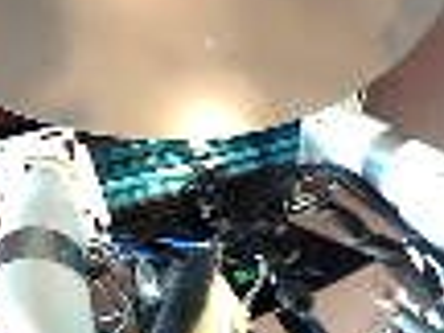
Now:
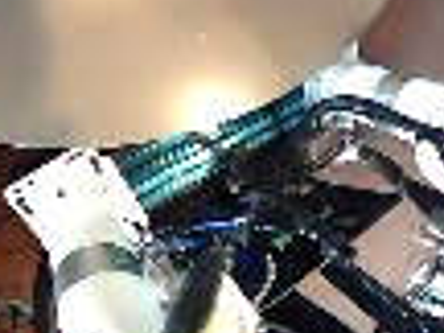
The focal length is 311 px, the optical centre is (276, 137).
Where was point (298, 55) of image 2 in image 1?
[304, 89]
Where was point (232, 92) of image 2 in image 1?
[232, 114]
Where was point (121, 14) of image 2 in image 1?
[134, 5]
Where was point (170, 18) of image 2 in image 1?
[183, 22]
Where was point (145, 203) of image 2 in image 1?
[111, 202]
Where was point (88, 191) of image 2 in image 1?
[55, 173]
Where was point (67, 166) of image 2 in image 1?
[42, 142]
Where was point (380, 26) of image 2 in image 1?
[390, 78]
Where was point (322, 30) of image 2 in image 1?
[334, 70]
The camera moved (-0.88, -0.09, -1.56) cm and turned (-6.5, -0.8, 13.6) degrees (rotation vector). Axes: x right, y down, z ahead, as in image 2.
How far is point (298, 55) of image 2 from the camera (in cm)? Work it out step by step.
In image 1: (304, 89)
Lens distortion: small
Corrected for the turn = (304, 89) rotated by (6.5, 0.8, -13.6) degrees = (292, 46)
Disparity in y = 46 - 55 = -9 px, too small to triangulate
Estimated depth ~ 39.4 cm
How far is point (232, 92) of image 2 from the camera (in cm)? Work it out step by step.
In image 1: (232, 114)
Lens distortion: small
Corrected for the turn = (232, 114) rotated by (6.5, 0.8, -13.6) degrees = (227, 89)
Disparity in x = 227 - 232 = -5 px, too small to triangulate
Estimated depth ~ 35.7 cm
